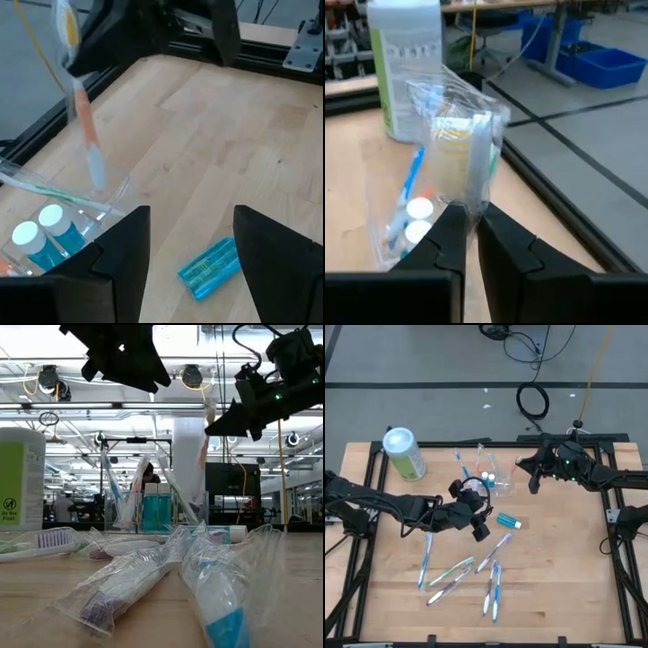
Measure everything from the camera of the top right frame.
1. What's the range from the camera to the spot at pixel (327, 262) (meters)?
0.291 meters.
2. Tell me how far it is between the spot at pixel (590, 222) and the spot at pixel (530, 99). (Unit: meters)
2.383 meters.
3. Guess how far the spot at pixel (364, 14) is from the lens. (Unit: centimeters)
179.1 centimeters.
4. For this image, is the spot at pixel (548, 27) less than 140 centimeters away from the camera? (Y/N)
N.
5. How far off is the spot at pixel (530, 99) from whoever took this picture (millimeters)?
2642 millimeters.
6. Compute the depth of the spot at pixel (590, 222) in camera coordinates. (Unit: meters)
0.355 meters.
